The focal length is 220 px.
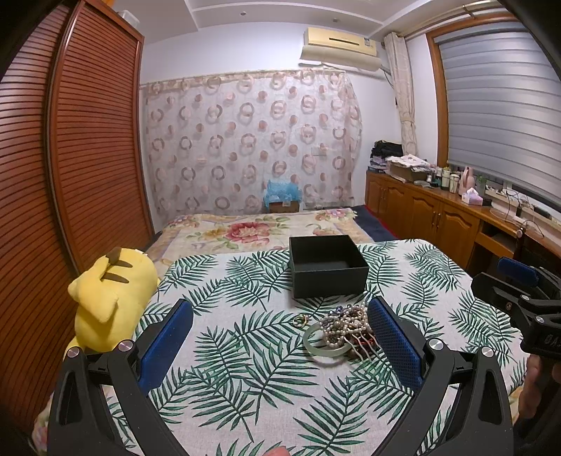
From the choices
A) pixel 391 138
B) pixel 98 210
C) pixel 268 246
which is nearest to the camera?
pixel 98 210

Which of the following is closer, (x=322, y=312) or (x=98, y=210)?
(x=322, y=312)

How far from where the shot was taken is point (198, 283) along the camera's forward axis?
406mm

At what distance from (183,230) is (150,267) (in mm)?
669

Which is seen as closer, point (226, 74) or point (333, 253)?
point (333, 253)

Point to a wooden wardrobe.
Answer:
(70,158)

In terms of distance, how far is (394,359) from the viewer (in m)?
0.074

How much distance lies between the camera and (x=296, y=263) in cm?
45.8

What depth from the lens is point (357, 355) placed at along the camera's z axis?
9.44 inches

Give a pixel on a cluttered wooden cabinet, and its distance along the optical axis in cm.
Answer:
[438, 207], 126.9 cm

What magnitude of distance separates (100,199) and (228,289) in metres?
0.845

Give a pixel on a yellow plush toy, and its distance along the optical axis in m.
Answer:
[109,291], 0.446 m

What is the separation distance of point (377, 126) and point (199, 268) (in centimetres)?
245.0

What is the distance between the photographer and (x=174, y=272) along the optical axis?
1.448ft

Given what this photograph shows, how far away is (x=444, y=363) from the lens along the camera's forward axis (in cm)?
5.0

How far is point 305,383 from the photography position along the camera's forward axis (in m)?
0.216

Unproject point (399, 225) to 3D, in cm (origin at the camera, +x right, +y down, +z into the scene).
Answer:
(110.0, -12.1, 177.1)

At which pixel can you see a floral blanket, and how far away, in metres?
(256, 228), 1.374 metres

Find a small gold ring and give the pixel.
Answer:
[301, 319]

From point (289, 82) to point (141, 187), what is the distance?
5.664ft

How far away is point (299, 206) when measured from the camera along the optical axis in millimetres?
2293

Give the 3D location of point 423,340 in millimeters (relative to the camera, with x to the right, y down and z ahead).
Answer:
(58, 42, 67)

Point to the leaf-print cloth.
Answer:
(245, 351)
